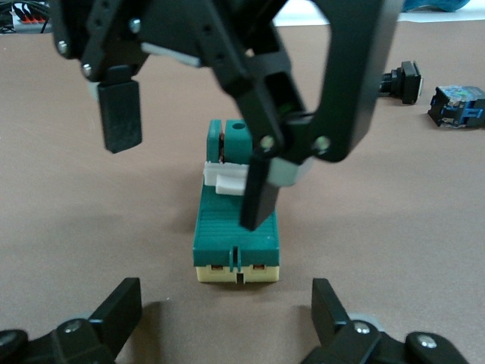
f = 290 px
(1) Tell me how far into the scene the surface at (307, 27) sits, measured from the camera.
A: 1284 mm B: 639 mm
Solution: B: 639 mm
(2) Which lies at the greater depth: the switch at pixel (236, 235) or the surface at (261, 166)?
A: the switch at pixel (236, 235) B: the surface at (261, 166)
Solution: A: the switch at pixel (236, 235)
(3) So which is further, the surface at (11, 194) or the surface at (266, 309)?
A: the surface at (266, 309) B: the surface at (11, 194)
Solution: B: the surface at (11, 194)
(4) Say how much deeper the surface at (272, 201) sits than the surface at (379, 353).
A: 132 mm B: 34 mm C: 258 mm D: 67 mm
Solution: B: 34 mm
(5) what is distance of the surface at (255, 137) to the camera
A: 158 mm B: 78 mm C: 55 mm D: 111 mm
Solution: D: 111 mm
(6) In three-dimensional space, how far apart are the switch at pixel (236, 235) and the surface at (379, 353)?
A: 143 mm B: 76 mm
Solution: B: 76 mm
